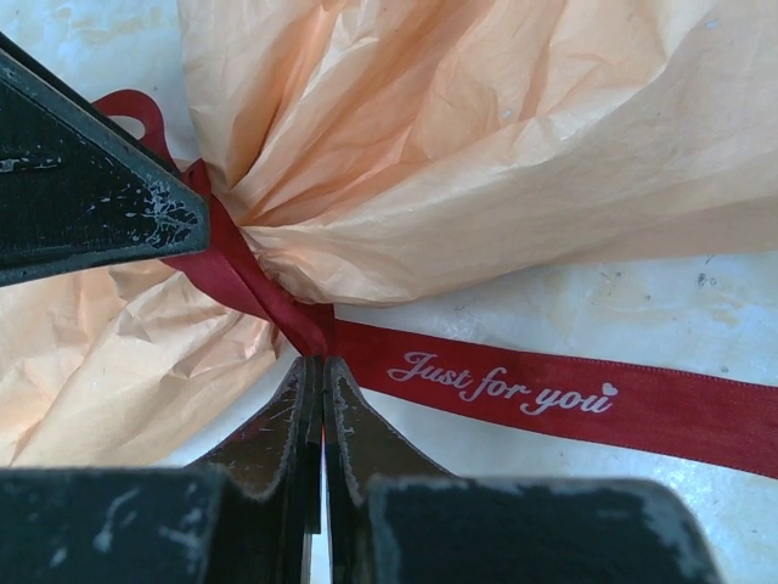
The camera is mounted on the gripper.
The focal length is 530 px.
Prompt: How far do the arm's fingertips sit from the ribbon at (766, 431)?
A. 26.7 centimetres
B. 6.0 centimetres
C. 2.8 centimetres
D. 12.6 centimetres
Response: D

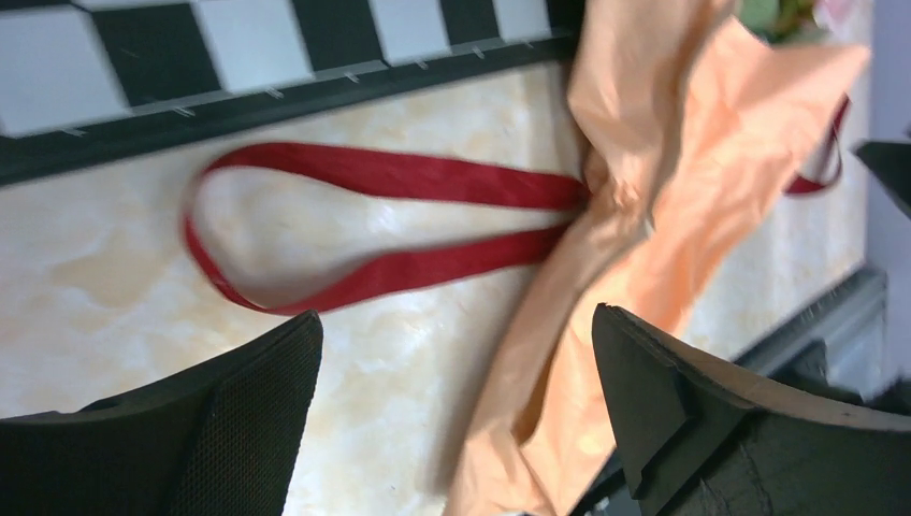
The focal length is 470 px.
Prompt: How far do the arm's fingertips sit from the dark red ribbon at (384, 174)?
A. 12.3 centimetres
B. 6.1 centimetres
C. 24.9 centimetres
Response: A

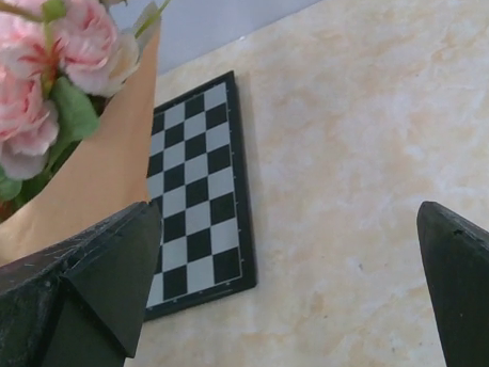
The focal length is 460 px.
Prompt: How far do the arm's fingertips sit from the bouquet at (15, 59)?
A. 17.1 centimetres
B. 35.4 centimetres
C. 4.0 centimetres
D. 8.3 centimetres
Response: A

